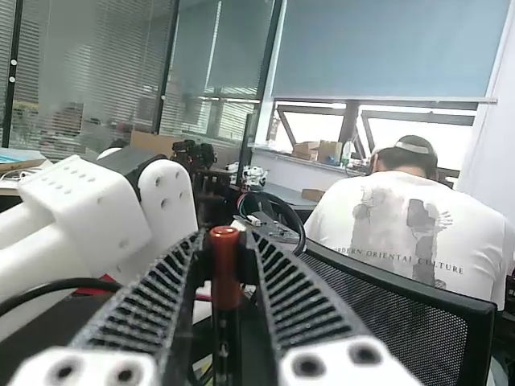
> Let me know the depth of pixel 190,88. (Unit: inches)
Around 133.0 inches.
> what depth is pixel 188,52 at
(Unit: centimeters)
Approximately 331.1 centimeters.
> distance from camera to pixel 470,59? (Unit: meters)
It's about 2.158 meters away.
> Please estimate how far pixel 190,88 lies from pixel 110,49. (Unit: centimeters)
Best guess: 79.0 centimeters.
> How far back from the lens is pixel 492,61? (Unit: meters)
It's about 2.075 meters away.
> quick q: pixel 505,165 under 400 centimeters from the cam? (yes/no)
Yes.
